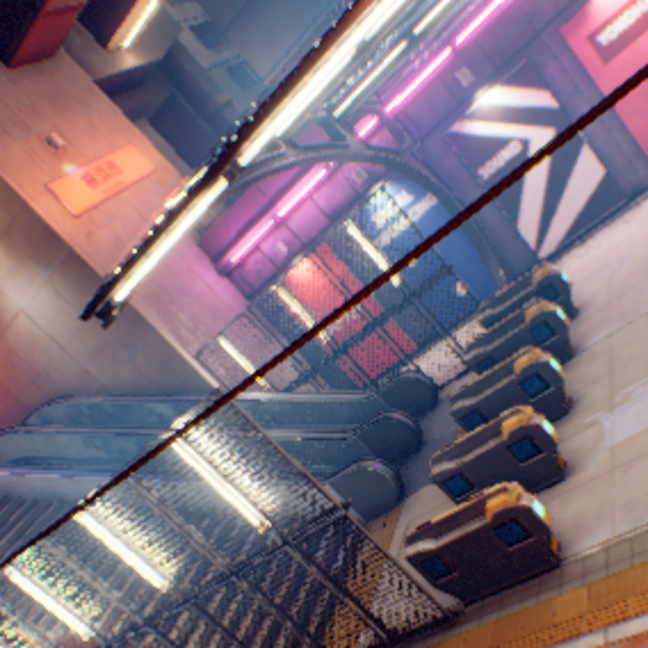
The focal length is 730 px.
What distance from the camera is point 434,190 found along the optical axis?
19209mm

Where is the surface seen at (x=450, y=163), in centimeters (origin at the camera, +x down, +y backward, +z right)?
(-410, -2046, 346)

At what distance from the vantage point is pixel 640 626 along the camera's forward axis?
7575 millimetres

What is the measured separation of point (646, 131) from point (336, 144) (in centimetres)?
807

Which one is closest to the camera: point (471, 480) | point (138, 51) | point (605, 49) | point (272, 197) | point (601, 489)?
point (601, 489)

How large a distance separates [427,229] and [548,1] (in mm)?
6086

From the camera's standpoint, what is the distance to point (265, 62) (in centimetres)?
4235

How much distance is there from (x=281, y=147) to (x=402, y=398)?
718 centimetres

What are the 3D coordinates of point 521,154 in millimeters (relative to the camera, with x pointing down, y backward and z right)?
(-4183, -19647, 5150)

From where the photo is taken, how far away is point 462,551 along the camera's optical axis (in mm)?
9854

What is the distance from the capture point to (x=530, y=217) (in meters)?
20.2

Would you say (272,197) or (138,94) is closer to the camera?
(272,197)

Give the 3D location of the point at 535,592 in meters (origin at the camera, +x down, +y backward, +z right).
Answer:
(3.69, -9.40, 2.91)

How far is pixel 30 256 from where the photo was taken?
20.7m

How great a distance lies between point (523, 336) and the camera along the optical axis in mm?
14750

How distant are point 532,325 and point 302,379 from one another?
747 centimetres

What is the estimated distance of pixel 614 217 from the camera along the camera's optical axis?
1955 cm

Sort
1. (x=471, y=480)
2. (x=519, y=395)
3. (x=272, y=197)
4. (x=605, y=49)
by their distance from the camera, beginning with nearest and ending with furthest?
(x=471, y=480) < (x=519, y=395) < (x=605, y=49) < (x=272, y=197)

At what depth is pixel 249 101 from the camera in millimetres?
47664

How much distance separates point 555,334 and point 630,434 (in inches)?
157

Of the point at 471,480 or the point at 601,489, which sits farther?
the point at 471,480

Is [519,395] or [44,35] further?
[44,35]

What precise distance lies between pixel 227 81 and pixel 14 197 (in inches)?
1148
